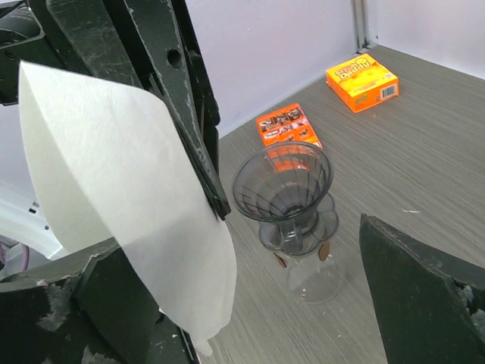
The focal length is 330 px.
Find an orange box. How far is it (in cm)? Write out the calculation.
Position in the image: (363, 83)
Edge pixels: (336, 93), (388, 70)
Apparent size = √((388 - 336)² + (93 - 70)²) = 57 px
Physical size ≈ 11.6 cm
Depth = focal length × physical size / apparent size = 330 × 11.6 / 57 = 67.2 cm
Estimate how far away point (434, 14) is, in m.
0.690
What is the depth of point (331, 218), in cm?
35.3
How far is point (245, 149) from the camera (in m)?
0.716
